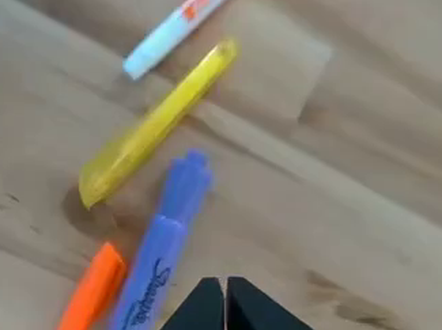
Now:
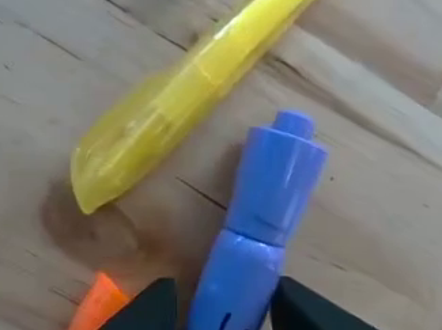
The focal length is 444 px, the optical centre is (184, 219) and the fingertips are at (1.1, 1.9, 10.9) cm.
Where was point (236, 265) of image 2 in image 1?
[163, 232]
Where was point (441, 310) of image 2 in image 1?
[300, 262]
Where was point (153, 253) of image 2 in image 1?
[125, 228]
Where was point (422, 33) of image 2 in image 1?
[278, 100]
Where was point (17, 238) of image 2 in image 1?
[50, 220]
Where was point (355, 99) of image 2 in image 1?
[239, 138]
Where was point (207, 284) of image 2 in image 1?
[147, 243]
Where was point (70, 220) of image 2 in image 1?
[78, 210]
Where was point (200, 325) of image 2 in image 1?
[143, 265]
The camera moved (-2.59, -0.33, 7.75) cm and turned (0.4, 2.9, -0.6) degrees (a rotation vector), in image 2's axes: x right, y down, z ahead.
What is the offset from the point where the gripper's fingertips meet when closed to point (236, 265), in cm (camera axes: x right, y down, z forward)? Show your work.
Match in image 1: (163, 232)
Lens distortion: small
With the camera's turn undone = (163, 232) rotated by (-0.4, -2.9, 0.6) degrees = (140, 235)
Parallax in x = 140 - 236 = -96 px
Pixels from centre = 140 - 184 = -44 px
Depth = (focal length * move right - pixels from centre * move ahead) / parallax = (444 * (-2.59) - (-44) * 7.75) / (-96) = (-1149.96 - (-341)) / (-96) = -808.96 / (-96) = 8.4 cm
Right of the camera = (x - centre x) * depth / focal length = (236 - 184) * 8.4 / 444 = 1.0 cm
Down from the camera = (y - centre y) * depth / focal length = (265 - 219) * 8.4 / 444 = 0.9 cm
Offset = (right, down, depth) - fingertips = (1.0, 0.9, 8.4) - (1.1, 1.9, 10.9) = (-0.1, -1.0, -2.5) cm
Between the fingers? maybe
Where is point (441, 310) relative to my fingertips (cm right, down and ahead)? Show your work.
Match in image 1: (300, 262)
Lens distortion: small
With the camera's turn undone = (300, 262) rotated by (-0.4, -2.9, 0.6) degrees = (276, 266)
Parallax in x = 276 - 441 = -165 px
Pixels from centre = 276 - 184 = 92 px
Depth = (focal length * move right - pixels from centre * move ahead) / parallax = (444 * (-2.59) - 92 * 7.75) / (-165) = (-1149.96 - 713) / (-165) = -1862.96 / (-165) = 11.3 cm
Right of the camera = (x - centre x) * depth / focal length = (441 - 184) * 11.3 / 444 = 6.5 cm
Down from the camera = (y - centre y) * depth / focal length = (310 - 219) * 11.3 / 444 = 2.3 cm
Offset = (right, down, depth) - fingertips = (6.5, 2.3, 11.3) - (1.1, 1.9, 10.9) = (5.4, 0.4, 0.4) cm
Between the fingers? no
